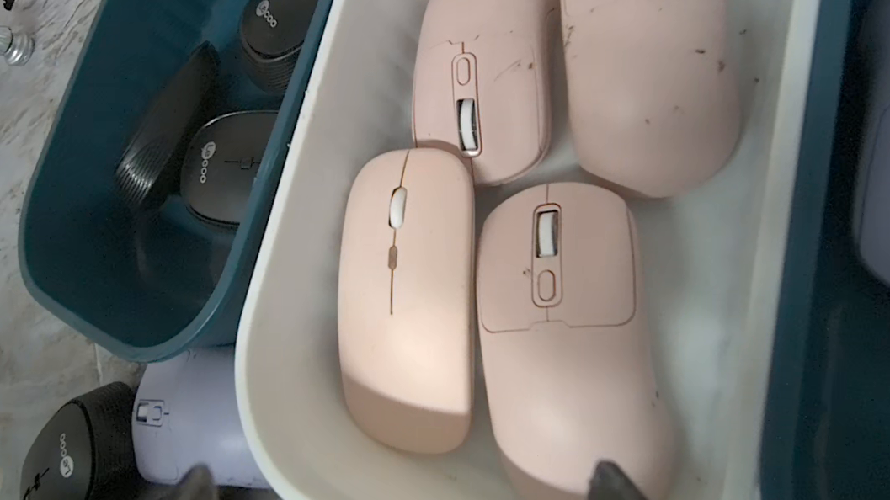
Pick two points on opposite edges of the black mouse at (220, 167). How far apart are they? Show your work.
Real size ≈ 5.4 cm
Opposite edges: (203, 219), (239, 112)
Size in pixels = √((239 − 203)² + (219 − 112)²) = 113 px
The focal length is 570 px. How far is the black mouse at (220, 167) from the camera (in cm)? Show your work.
Depth = focal length × real size / size in pixels = 570 × 5.4 / 113 = 27.2 cm
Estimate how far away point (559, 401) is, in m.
0.176
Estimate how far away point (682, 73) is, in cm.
18.6
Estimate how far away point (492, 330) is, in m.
0.194
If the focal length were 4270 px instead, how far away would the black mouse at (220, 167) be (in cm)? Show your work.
Depth = focal length × real size / size in pixels = 4270 × 5.4 / 113 = 204.1 cm
